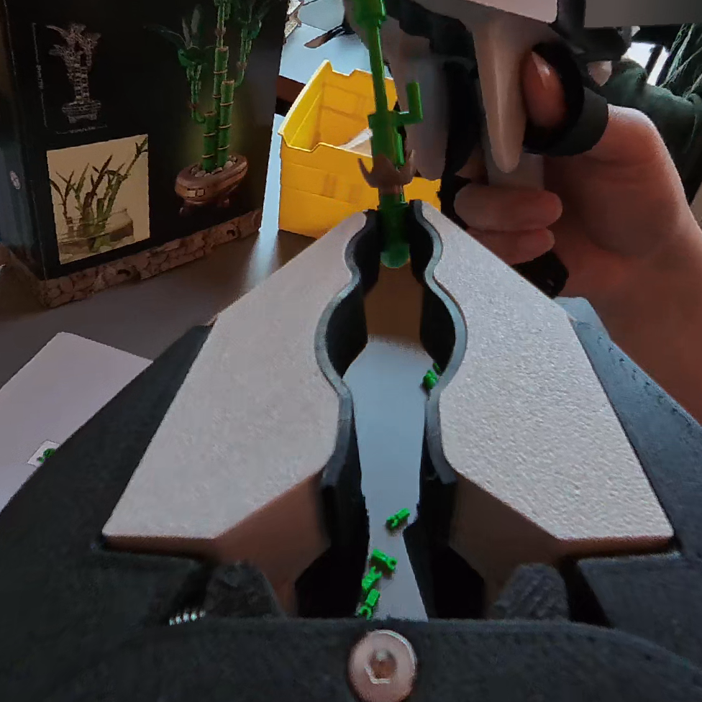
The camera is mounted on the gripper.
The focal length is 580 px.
**Question:** Not the pixel distance, the real one: how far is the black lego box located at (106, 67) from the thin green lego stem located at (385, 124)?
1. 118.1 cm
2. 242.9 cm
3. 27.9 cm
4. 57.4 cm
**Answer:** 3

**Question:** how far between the yellow bin located at (329, 149) and the spot at (355, 52)
1. 119.4 cm
2. 56.0 cm
3. 26.2 cm
**Answer:** 2

**Question:** Which of these is closer to the viewer: the black lego box located at (106, 67) or the spot at (308, 49)?
1. the spot at (308, 49)
2. the black lego box located at (106, 67)
**Answer:** 2

**Question:** What's the z-distance of the spot at (485, 494) from the camera?
1. 12.4 cm
2. 4.0 cm
3. 7.0 cm
**Answer:** 3

**Question:** Depth of the spot at (355, 52) minus depth of the yellow bin located at (329, 149)?
1. 17.6 cm
2. 11.1 cm
3. 44.6 cm
4. 28.0 cm
**Answer:** 3

**Question:** Estimate the camera's range to the spot at (530, 524).
1. 6.7 cm
2. 11.6 cm
3. 19.9 cm
4. 3.9 cm
**Answer:** 1

**Question:** Looking at this photo, what's the depth of the thin green lego stem located at (385, 124)?
1. 19.9 cm
2. 30.8 cm
3. 12.9 cm
**Answer:** 3

